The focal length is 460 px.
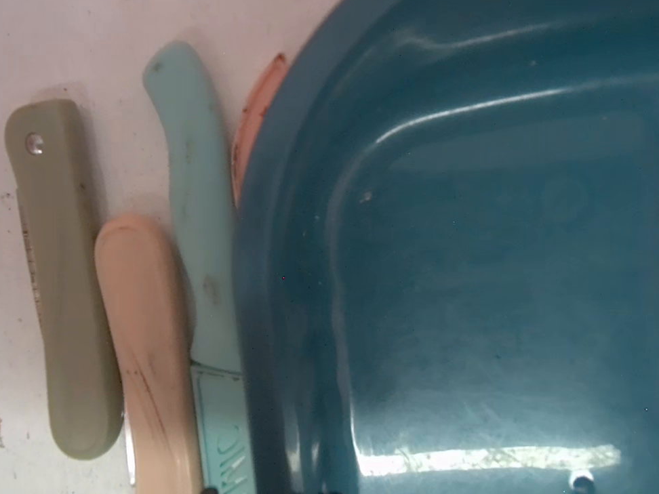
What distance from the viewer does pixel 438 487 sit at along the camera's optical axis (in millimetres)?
133

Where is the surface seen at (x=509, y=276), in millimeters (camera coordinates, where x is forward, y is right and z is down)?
(130, 47, 7)

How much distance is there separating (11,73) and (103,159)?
3.6 cm

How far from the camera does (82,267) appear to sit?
119mm

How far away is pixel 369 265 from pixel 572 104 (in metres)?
0.062

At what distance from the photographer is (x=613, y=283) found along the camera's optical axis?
5.20 inches

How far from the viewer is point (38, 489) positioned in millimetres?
134

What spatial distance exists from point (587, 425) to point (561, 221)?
5.4 centimetres

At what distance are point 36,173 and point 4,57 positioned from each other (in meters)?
0.036

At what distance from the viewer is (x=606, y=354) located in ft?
0.440

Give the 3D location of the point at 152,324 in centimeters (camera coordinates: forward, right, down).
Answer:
(11.9, -4.9, 2.0)

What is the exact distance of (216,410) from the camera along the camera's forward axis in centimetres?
12.6

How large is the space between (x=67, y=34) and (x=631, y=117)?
152 mm

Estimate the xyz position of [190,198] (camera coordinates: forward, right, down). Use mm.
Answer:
(123, -39, -13)

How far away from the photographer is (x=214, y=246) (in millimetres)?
124

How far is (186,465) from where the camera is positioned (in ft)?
0.408

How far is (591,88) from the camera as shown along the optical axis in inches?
4.86

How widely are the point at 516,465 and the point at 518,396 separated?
0.062 feet
